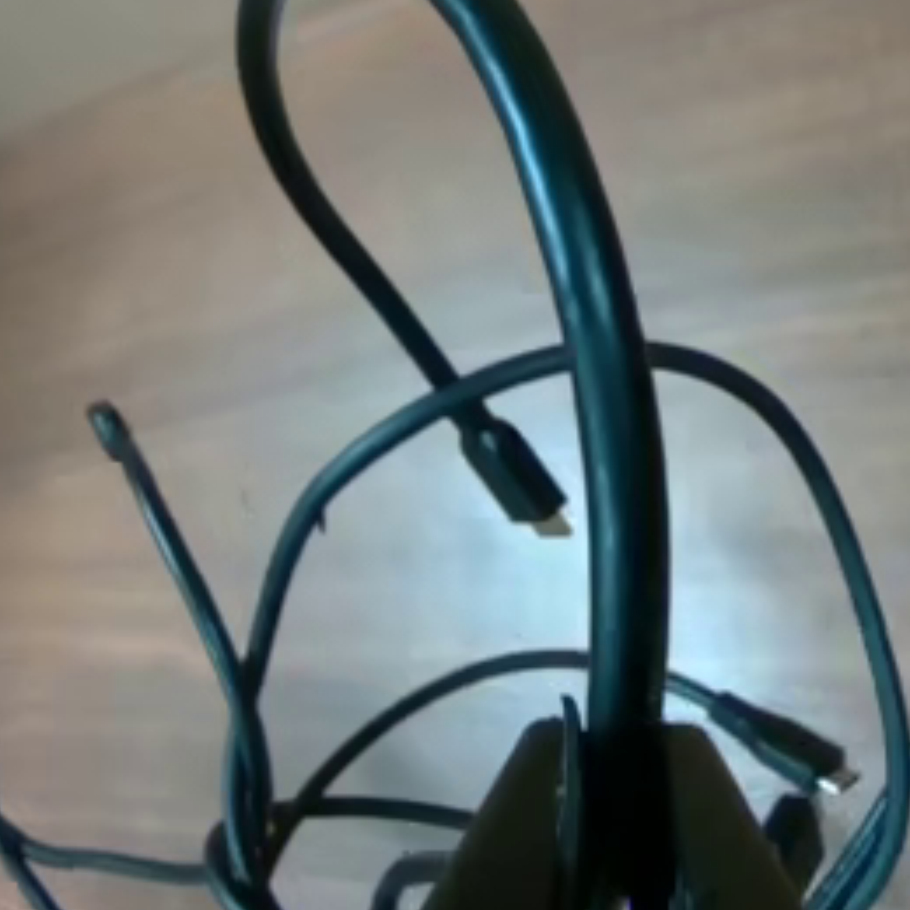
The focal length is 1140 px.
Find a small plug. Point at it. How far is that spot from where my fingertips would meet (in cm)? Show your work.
Where the fingertips would meet: at (619, 778), depth ≈ 9.5 cm
Small plug: at (799, 754), depth ≈ 37.1 cm
Ahead = object depth − fingertip depth = 37.1 − 9.5 = 27.6 cm
Right of the fingertips ≈ 5.8 cm
Down from the fingertips ≈ 9.4 cm
Straight-line distance = √(ahead² + right² + down²) = √(27.6² + 5.8² + 9.4²) = 29.7 cm
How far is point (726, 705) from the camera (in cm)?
39.4
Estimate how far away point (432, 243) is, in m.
0.56
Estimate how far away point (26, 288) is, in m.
0.77
